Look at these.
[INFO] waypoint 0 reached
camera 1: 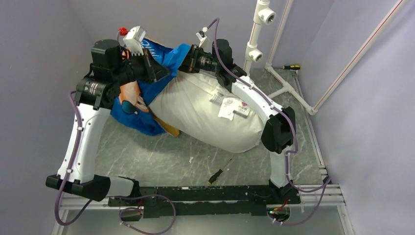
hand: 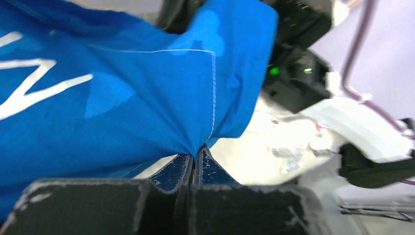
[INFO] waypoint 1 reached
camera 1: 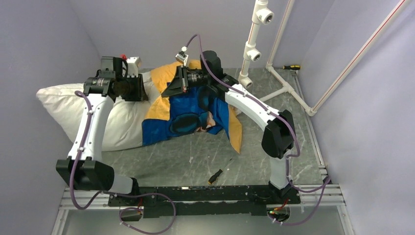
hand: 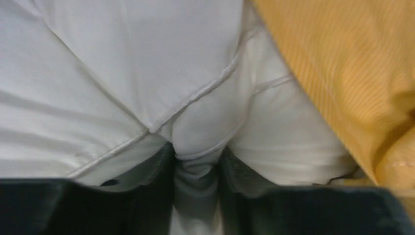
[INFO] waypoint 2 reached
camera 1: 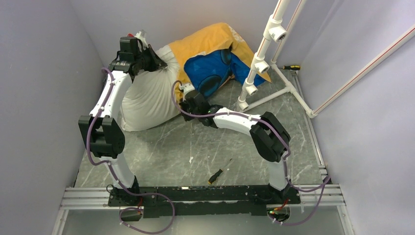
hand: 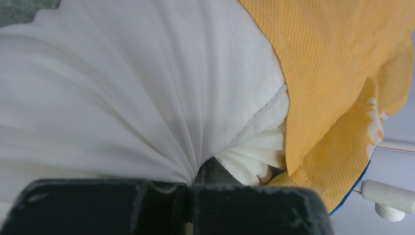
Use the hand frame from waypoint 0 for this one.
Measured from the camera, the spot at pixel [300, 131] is 0.322 meters away.
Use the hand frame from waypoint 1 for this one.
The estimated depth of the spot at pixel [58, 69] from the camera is 0.123 meters.
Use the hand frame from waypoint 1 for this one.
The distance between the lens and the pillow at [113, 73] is 0.122 meters.
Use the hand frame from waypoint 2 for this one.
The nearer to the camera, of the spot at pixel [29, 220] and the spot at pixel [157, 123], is the spot at pixel [29, 220].
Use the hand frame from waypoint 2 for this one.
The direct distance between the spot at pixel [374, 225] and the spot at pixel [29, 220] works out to 0.955 meters.
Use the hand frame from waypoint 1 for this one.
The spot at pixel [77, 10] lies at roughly 0.115 meters from the camera.
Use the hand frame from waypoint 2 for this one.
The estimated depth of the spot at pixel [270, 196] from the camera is 0.033 meters.
